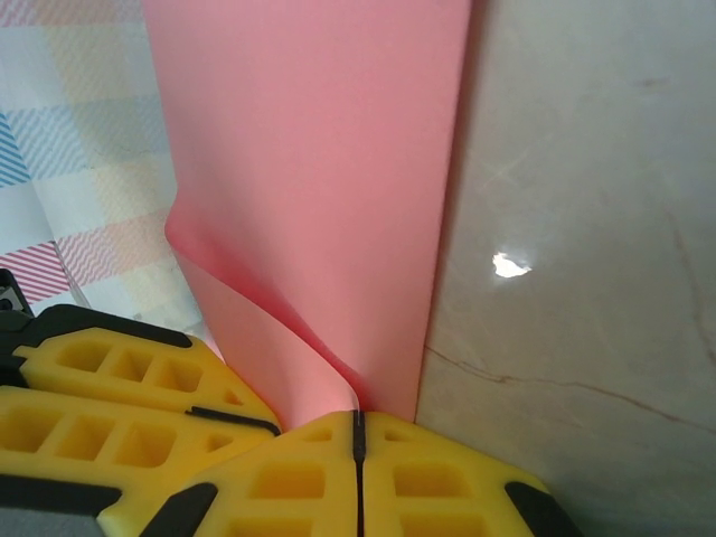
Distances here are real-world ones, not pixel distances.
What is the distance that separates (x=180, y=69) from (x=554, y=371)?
0.337ft

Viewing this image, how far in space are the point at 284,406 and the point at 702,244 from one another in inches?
3.93

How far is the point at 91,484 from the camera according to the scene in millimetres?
83

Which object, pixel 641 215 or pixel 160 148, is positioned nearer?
pixel 641 215

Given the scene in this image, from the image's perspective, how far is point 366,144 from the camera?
0.065 meters

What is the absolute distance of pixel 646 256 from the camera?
4.2 cm

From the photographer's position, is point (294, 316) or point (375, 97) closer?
point (375, 97)

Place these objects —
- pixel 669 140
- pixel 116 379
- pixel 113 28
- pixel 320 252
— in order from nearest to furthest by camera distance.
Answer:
pixel 669 140 < pixel 320 252 < pixel 116 379 < pixel 113 28

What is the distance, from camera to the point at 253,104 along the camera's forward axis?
8.5 cm

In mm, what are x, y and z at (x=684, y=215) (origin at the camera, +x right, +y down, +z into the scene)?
(30, -5, 39)

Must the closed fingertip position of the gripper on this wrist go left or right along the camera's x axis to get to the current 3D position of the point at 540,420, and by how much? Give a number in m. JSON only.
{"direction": "right", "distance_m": 0.024}

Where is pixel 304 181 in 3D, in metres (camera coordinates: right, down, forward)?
(-0.009, -0.016, 0.081)

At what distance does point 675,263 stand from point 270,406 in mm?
103

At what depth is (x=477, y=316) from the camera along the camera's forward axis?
0.062 metres

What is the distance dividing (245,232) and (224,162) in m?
0.017

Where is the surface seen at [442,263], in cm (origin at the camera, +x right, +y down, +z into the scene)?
(1.3, -0.1, 6.3)

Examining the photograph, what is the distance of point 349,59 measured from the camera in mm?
62

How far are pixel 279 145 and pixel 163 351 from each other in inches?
2.72

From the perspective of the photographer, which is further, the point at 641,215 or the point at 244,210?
the point at 244,210

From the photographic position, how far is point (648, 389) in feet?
0.154

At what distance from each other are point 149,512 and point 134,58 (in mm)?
117

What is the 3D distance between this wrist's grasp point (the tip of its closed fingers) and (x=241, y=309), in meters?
0.051

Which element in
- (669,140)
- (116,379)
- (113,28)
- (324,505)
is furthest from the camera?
(113,28)

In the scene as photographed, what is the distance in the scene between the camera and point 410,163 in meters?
0.060

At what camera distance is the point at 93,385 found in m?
0.103

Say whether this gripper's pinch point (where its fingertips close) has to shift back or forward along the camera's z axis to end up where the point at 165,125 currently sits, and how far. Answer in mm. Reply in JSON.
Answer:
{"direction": "forward", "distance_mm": 33}

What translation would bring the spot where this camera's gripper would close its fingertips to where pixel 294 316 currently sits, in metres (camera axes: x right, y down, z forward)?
(-0.015, -0.024, 0.010)
